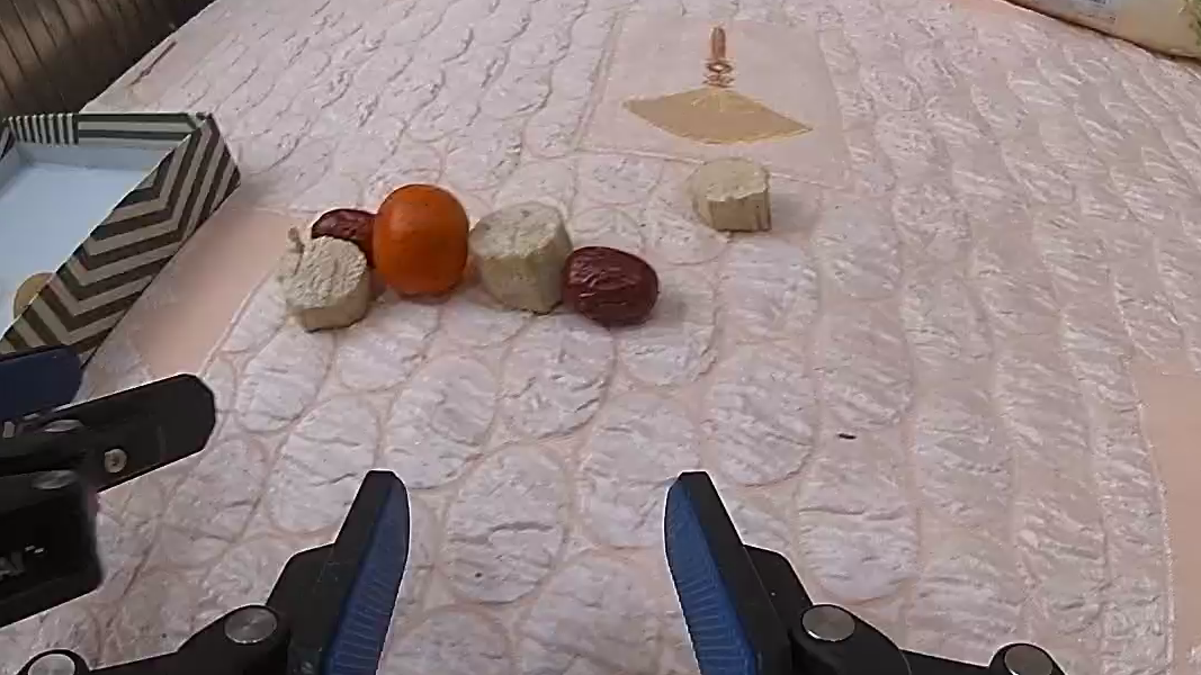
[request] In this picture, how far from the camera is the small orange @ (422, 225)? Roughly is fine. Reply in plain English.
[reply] The small orange @ (422, 225) appears at a camera distance of 20 cm.
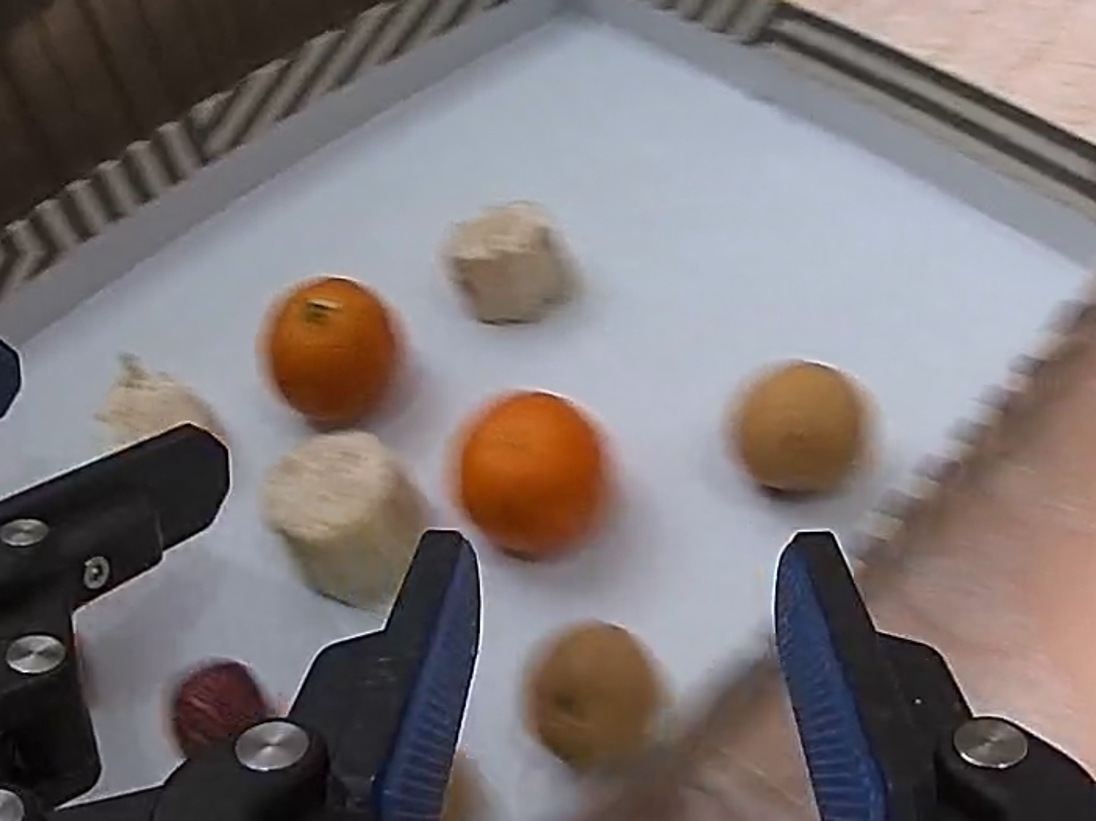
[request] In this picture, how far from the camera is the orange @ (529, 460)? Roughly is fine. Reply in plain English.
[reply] The orange @ (529, 460) appears at a camera distance of 18 cm.
